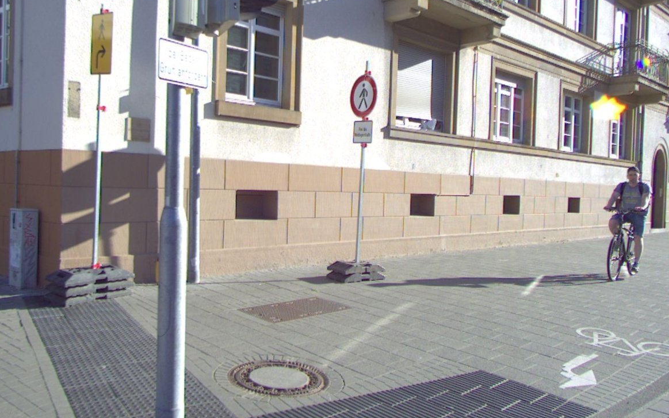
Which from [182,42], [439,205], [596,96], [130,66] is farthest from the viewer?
[596,96]

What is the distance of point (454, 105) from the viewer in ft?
39.9

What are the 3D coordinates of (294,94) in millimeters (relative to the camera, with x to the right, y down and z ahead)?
(-625, -1727, 8856)

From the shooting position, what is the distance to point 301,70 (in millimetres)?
8882

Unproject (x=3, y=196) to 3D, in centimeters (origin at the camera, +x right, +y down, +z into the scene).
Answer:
(-436, -15, 705)

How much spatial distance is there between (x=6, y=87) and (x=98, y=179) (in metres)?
1.84

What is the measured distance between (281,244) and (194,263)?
1.76 meters

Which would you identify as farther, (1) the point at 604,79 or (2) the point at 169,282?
(1) the point at 604,79

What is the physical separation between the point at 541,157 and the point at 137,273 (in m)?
11.3

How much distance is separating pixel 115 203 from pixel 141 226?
465 mm

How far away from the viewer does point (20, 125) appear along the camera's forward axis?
267 inches

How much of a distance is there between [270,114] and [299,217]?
5.39 feet

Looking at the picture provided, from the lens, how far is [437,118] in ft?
39.1

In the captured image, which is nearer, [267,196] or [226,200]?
[226,200]

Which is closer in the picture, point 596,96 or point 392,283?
point 392,283

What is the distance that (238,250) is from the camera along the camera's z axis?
320 inches

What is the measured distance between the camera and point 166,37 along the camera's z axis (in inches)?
115

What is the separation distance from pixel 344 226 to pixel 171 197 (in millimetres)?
3429

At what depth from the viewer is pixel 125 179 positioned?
22.3 ft

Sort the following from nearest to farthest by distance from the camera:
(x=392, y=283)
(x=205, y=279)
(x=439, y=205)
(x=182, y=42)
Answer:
(x=182, y=42), (x=205, y=279), (x=392, y=283), (x=439, y=205)

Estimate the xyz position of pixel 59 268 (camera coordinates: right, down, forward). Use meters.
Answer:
(-3.01, 0.64, 5.96)

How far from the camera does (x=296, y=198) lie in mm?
8951

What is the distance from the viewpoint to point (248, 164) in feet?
27.0
